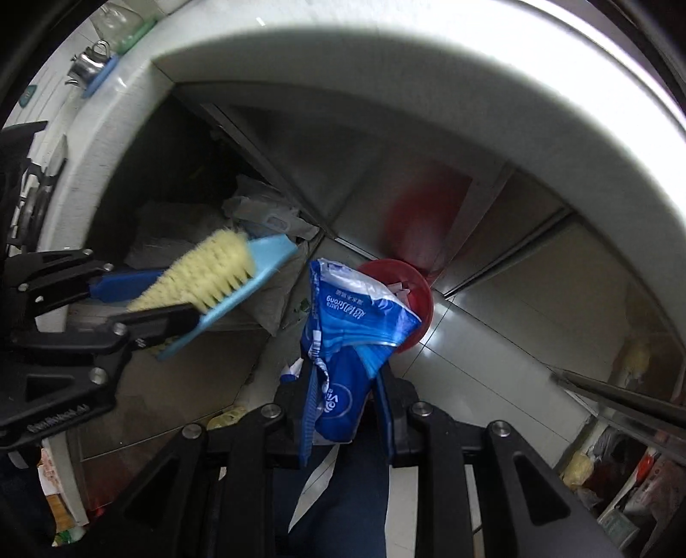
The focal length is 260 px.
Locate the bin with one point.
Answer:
[418,292]

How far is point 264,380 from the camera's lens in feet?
2.927

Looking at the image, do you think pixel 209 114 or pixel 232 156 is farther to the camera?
pixel 232 156

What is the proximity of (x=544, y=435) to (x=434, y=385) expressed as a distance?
1.828 feet

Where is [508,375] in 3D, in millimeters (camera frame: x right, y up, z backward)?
(552, -286, -732)

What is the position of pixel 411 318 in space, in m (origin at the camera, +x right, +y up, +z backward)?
(0.028, -0.011, -0.110)

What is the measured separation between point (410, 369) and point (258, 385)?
0.560 metres

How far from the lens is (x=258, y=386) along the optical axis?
0.898 meters

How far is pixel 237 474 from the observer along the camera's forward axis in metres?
0.050

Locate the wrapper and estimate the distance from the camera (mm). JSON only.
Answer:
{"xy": [352, 339], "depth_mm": 107}

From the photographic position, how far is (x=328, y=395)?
4.24 inches

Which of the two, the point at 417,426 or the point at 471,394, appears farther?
the point at 471,394

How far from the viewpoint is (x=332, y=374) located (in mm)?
107

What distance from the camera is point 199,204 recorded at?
0.474 m

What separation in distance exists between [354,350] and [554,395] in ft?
3.394

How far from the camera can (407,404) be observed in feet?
0.274

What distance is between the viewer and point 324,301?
109mm

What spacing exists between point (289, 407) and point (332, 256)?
78.1cm

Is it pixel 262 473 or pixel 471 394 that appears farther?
pixel 471 394
